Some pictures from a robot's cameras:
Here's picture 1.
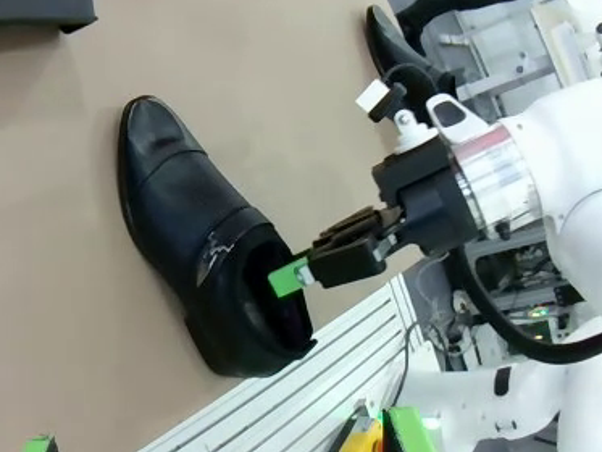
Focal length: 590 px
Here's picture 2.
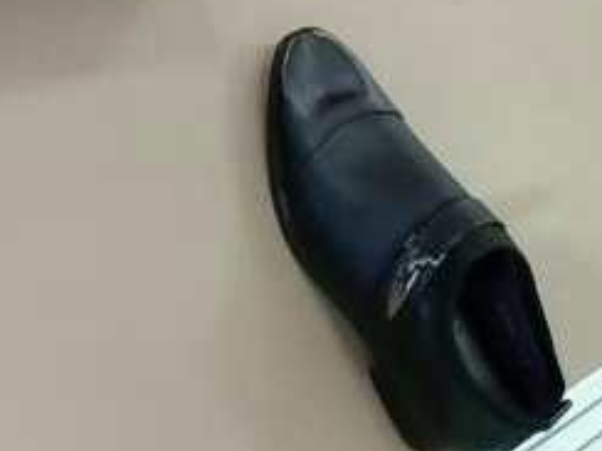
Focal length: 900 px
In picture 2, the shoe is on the right.
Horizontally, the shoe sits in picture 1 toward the left.
